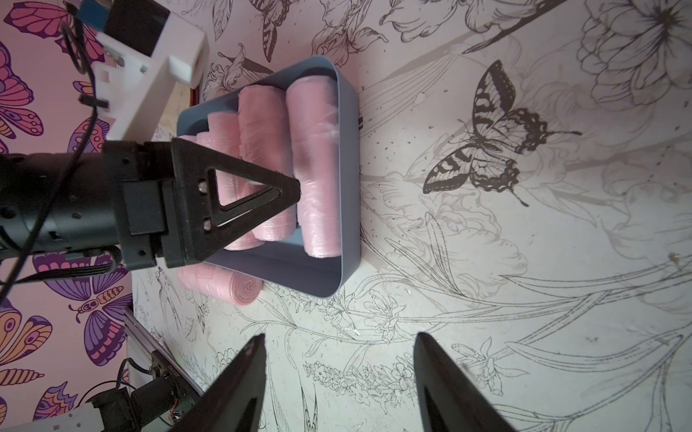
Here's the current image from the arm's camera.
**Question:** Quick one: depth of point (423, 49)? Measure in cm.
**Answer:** ~18.4 cm

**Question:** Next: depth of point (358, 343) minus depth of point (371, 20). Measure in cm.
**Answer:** ~3.6 cm

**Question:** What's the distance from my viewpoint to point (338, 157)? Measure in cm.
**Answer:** ~19.8 cm

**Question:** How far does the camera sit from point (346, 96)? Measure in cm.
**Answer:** ~19.2 cm

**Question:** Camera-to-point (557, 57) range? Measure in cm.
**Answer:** ~14.3 cm

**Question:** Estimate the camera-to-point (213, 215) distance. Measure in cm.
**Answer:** ~13.9 cm

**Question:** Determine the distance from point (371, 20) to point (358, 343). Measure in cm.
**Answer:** ~27.7 cm

